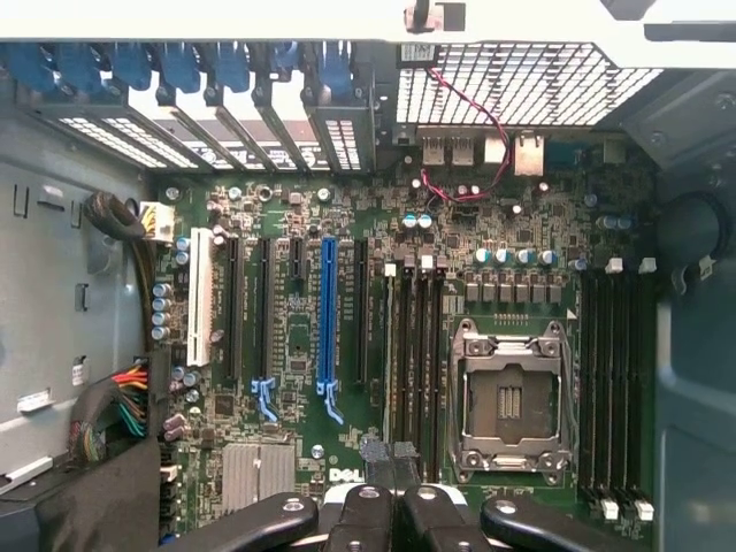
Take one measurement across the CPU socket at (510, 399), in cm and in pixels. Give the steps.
Actual span ≈ 8.4 cm
Opposite edges: (509, 471), (512, 336)
Apparent span = √((512 - 509)² + (471 - 336)²) = 135 px
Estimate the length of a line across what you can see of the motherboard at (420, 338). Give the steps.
Actual span ≈ 30.6 cm
Opposite edges: (156, 337), (636, 339)
Apparent span = √((636 - 156)² + (339 - 337)²) = 480 px
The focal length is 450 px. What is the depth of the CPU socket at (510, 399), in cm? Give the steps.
Depth = focal length · actual span / apparent span = 450 · 8.4 / 135 = 28.0 cm
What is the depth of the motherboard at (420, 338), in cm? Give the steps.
Depth = focal length · actual span / apparent span = 450 · 30.6 / 480 = 28.7 cm
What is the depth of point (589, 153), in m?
0.286
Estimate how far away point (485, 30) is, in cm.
14.4
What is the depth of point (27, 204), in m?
0.200
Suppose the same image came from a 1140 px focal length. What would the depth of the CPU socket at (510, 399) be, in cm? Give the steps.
Depth = focal length · actual span / apparent span = 1140 · 8.4 / 135 = 70.9 cm
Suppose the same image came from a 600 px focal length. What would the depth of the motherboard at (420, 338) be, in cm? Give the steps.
Depth = focal length · actual span / apparent span = 600 · 30.6 / 480 = 38.2 cm
